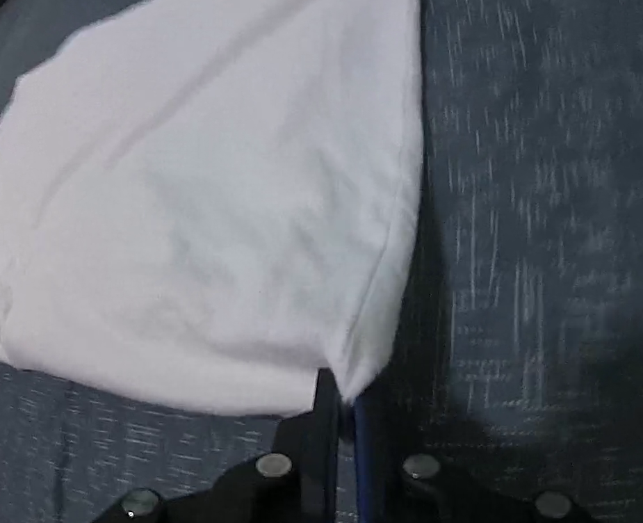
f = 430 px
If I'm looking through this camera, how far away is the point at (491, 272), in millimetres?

159 mm

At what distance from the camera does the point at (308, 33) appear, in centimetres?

23.5 cm

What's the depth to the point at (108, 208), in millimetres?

248 mm

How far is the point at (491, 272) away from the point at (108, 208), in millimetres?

222 mm

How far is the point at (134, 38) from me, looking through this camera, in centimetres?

31.2 cm

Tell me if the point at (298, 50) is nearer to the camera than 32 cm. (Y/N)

Y

